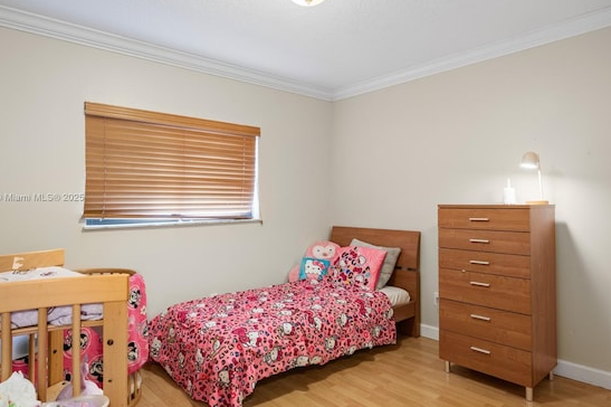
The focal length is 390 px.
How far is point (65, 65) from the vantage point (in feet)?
8.94

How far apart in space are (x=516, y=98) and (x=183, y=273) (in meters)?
3.00

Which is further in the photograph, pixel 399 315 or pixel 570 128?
pixel 399 315

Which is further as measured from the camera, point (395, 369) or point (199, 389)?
point (395, 369)

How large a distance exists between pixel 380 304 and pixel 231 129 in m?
2.01

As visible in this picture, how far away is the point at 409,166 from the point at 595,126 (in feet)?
4.76

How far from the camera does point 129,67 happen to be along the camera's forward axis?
9.86 ft

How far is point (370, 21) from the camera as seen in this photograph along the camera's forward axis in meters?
2.68

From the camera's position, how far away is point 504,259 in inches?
101

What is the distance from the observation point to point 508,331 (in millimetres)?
2544

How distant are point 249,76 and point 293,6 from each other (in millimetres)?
1318

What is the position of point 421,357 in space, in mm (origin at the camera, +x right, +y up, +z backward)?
(928, -1226, -3190)

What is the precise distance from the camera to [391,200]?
3899 mm

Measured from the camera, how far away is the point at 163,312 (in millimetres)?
3182

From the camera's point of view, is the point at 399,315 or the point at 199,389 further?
the point at 399,315

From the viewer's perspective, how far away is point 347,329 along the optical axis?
296 cm

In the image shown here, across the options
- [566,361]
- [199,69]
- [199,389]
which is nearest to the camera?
[199,389]

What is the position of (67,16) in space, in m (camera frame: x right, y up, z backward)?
(-1.58, 1.24, -2.57)

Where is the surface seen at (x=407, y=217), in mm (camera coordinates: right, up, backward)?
(965, -131, -3771)

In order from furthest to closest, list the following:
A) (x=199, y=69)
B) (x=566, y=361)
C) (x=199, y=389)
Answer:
1. (x=199, y=69)
2. (x=566, y=361)
3. (x=199, y=389)

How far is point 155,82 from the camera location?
10.3 feet

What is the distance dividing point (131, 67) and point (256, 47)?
982mm

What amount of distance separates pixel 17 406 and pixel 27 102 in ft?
6.84
